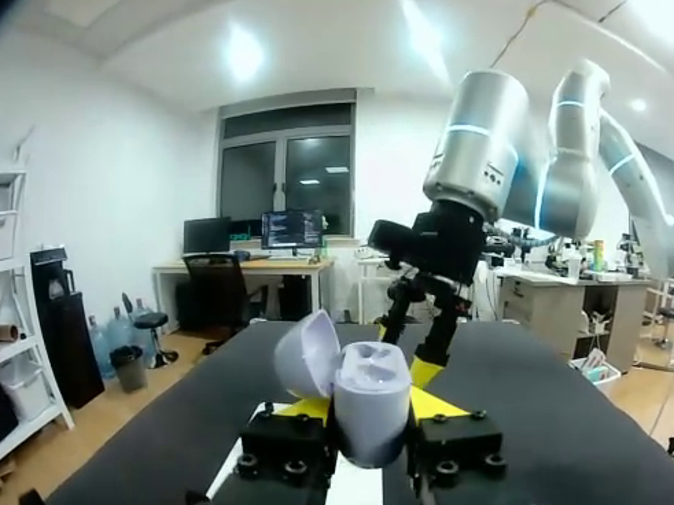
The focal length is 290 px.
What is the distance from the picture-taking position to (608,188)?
2048 millimetres

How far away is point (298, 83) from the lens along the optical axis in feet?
8.590

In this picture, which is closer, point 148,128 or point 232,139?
point 148,128

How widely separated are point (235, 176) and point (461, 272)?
3.401 meters

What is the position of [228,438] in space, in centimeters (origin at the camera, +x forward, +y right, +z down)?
(26.7, -13.3, 20.9)

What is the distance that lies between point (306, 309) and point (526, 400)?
2208 mm

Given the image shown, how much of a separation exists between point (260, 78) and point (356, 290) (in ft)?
7.681

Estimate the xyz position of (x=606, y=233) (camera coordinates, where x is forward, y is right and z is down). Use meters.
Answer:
(2.083, 2.834, -0.291)

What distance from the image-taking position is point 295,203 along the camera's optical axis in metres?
3.139

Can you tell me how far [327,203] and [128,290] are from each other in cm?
218.6

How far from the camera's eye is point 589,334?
118.6 cm

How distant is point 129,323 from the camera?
1.816 metres

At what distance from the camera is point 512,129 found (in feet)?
0.832

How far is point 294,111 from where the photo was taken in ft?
10.033

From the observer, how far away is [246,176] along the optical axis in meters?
3.220

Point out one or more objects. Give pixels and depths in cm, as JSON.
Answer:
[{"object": "small white earbud case", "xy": [371, 386], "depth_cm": 8.2}]

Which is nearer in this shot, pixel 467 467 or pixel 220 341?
pixel 467 467
